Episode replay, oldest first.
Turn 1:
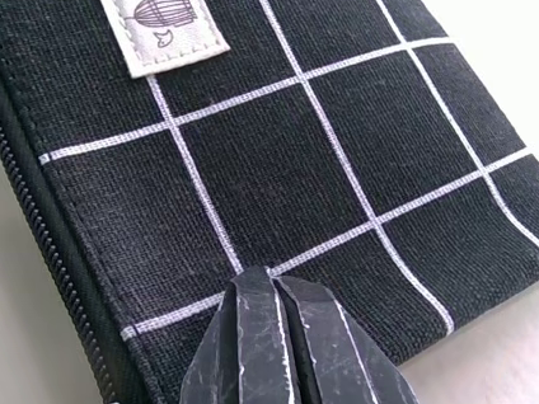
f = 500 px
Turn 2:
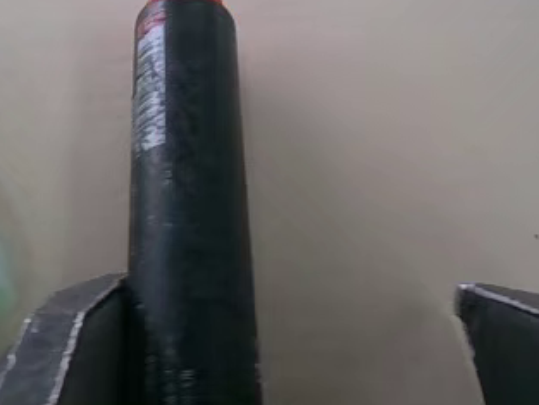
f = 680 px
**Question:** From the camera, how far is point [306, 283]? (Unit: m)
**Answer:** About 0.11 metres.

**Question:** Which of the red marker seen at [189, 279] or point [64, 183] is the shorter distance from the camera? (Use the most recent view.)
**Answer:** The red marker seen at [189, 279].

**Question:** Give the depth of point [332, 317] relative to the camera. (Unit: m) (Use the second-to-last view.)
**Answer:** About 0.07 metres.

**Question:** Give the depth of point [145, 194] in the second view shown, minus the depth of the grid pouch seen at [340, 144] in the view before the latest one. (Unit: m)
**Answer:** -0.03 metres.

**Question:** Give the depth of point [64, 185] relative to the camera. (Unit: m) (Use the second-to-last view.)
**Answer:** About 0.10 metres.

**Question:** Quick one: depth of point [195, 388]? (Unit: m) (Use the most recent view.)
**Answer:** About 0.08 metres.

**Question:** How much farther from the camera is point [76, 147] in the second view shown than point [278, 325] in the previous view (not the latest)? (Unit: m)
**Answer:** 0.05 metres.

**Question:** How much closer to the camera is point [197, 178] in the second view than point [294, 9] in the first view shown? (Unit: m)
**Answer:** 0.03 metres.

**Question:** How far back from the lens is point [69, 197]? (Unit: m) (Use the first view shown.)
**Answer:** About 0.10 metres.

